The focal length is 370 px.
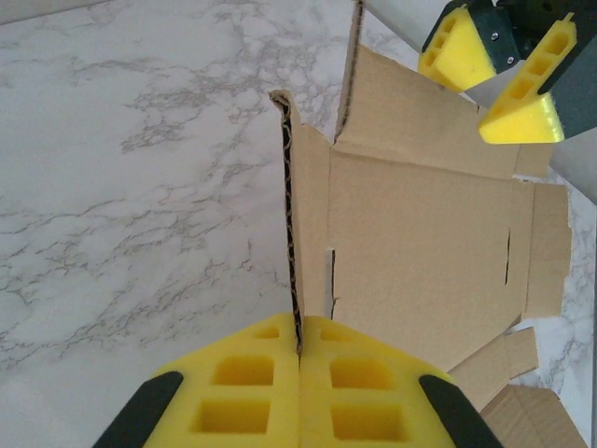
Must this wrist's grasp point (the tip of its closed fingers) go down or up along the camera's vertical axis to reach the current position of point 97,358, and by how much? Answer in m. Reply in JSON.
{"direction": "down", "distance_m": 0.060}

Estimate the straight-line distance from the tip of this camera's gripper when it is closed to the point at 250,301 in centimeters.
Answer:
21.3

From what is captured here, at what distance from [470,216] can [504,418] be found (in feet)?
0.674

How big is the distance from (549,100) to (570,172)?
65.2 centimetres

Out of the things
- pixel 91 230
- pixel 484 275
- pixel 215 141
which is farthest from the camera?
pixel 215 141

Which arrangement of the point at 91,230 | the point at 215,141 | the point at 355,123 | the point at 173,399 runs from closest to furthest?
the point at 173,399 → the point at 355,123 → the point at 91,230 → the point at 215,141

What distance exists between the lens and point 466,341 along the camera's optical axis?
0.299 meters

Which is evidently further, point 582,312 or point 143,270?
point 582,312

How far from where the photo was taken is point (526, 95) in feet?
0.602

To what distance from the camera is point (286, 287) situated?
0.320m

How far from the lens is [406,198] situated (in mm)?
217

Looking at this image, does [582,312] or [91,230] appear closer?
[91,230]

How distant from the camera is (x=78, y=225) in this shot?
0.904 ft

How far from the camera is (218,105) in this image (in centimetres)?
39.6

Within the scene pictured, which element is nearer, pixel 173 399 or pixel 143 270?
pixel 173 399

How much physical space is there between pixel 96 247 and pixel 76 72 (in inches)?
7.31

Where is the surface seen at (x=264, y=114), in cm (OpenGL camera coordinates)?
(-3.8, 12.3, -41.7)

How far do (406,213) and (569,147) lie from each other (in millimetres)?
646

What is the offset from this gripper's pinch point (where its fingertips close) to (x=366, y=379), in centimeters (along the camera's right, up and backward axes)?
(1.3, -0.1, 2.3)

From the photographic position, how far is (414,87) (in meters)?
0.204

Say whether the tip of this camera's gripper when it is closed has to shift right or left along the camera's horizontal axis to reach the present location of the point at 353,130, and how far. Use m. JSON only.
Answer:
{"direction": "right", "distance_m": 0.026}

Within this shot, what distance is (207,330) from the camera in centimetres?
27.6

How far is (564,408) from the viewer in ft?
1.226

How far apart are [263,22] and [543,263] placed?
1.537ft

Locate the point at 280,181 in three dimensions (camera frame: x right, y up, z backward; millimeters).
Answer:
(-17, 42, -377)

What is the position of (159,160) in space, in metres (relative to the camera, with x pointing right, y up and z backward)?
(-0.125, 0.057, -0.332)

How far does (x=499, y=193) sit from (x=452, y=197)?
8.7 cm
